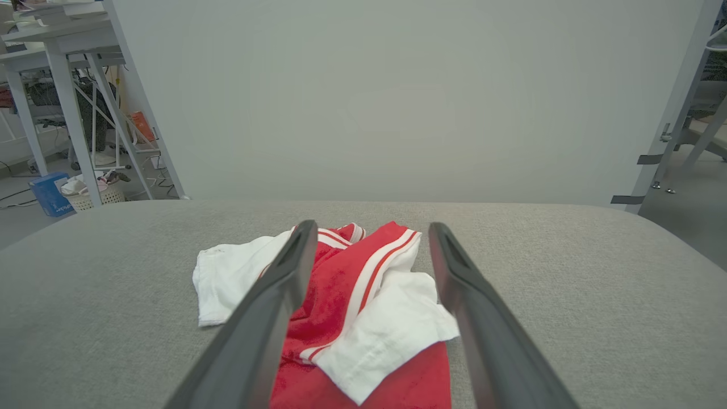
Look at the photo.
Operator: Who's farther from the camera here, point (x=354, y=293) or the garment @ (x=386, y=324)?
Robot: Point (x=354, y=293)
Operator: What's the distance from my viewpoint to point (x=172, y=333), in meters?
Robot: 0.254 m
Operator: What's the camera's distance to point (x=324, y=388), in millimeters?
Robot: 170 mm
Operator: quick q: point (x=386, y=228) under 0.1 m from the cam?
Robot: Nope
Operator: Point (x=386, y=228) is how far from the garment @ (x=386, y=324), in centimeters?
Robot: 11.4 cm
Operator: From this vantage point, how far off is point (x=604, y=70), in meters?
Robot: 0.482 m
